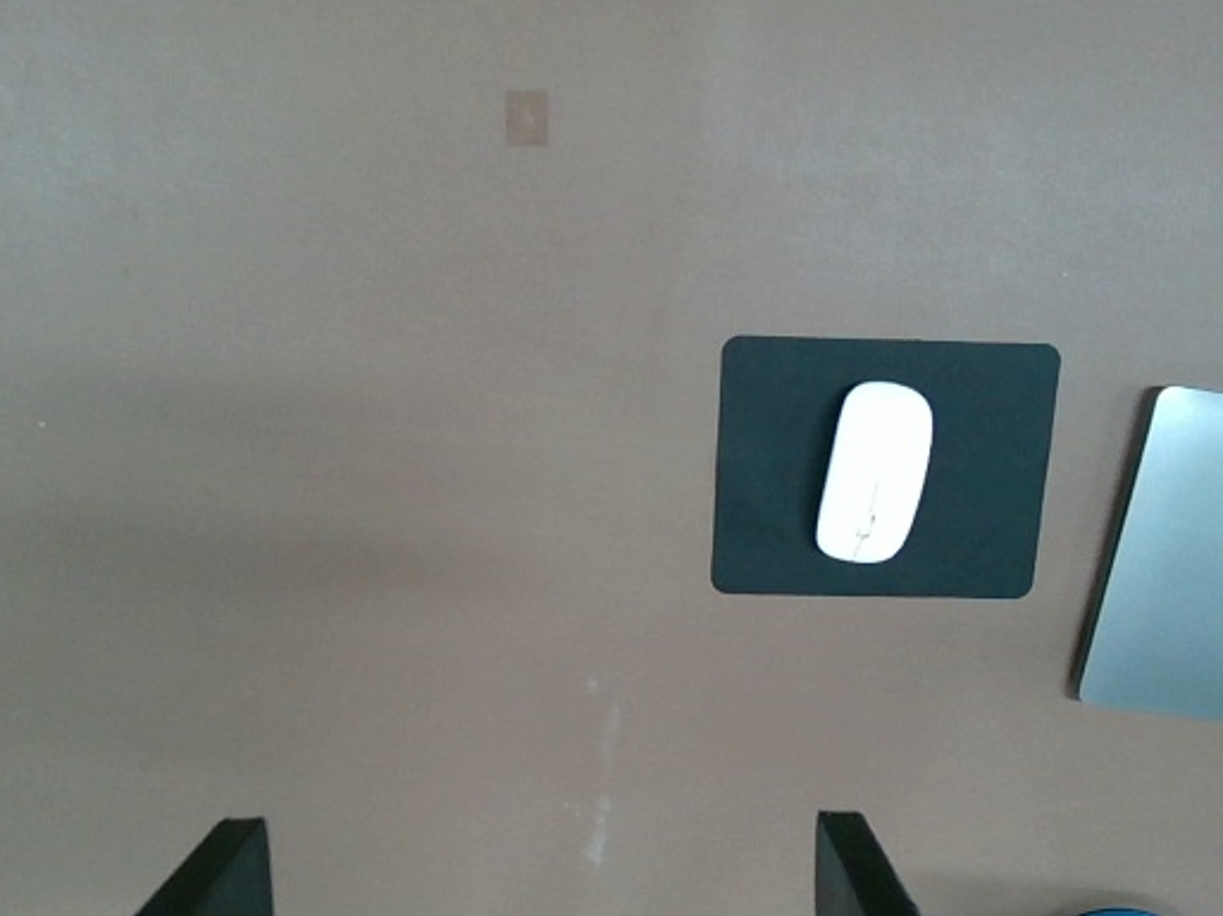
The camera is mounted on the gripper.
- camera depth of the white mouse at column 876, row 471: 55.5 cm
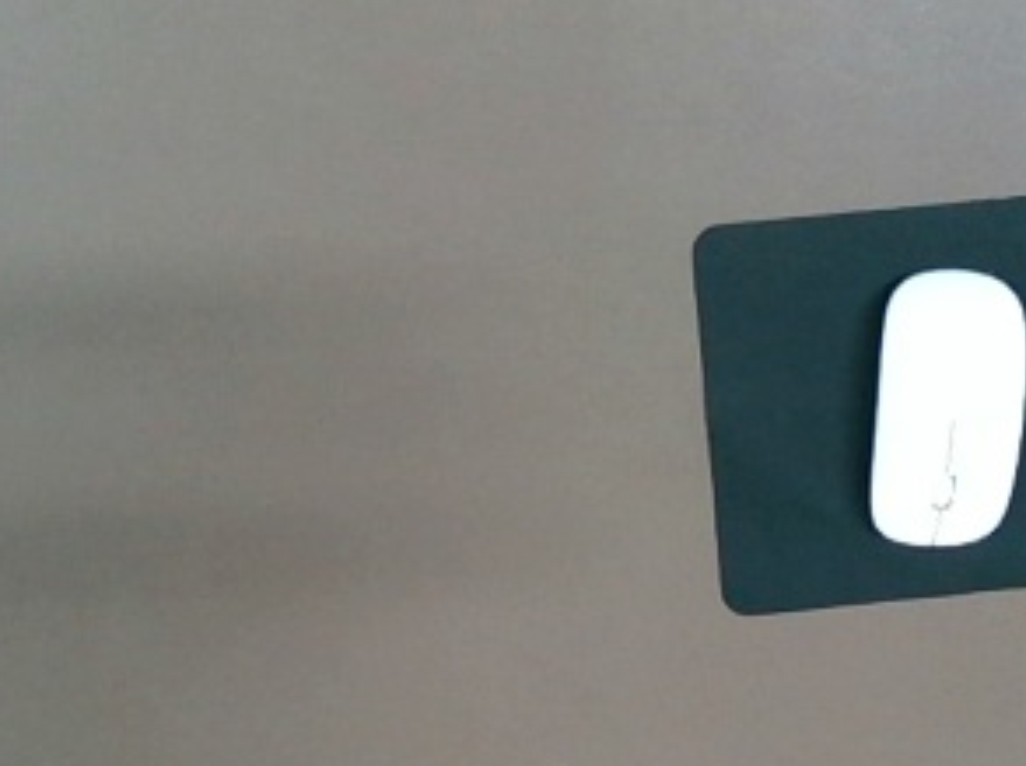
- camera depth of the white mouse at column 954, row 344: 52.7 cm
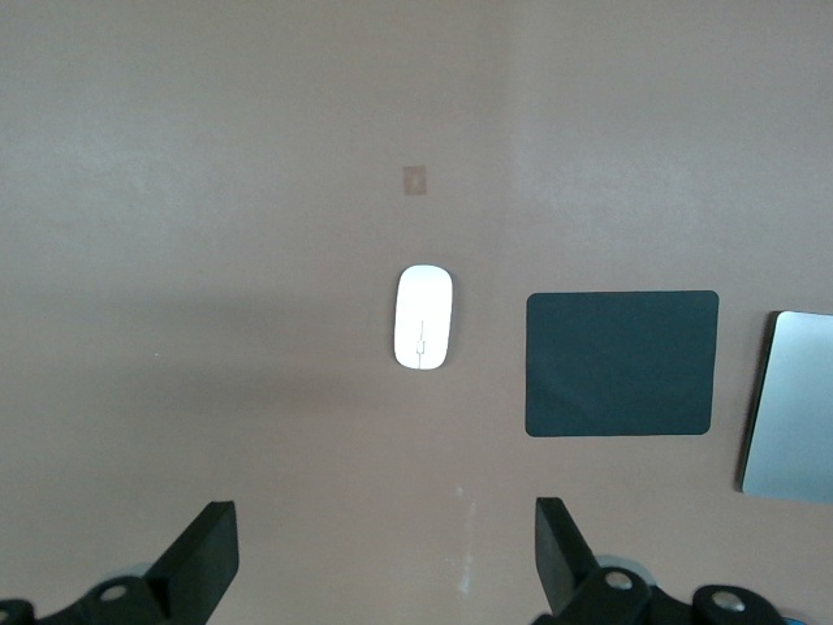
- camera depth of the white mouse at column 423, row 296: 53.7 cm
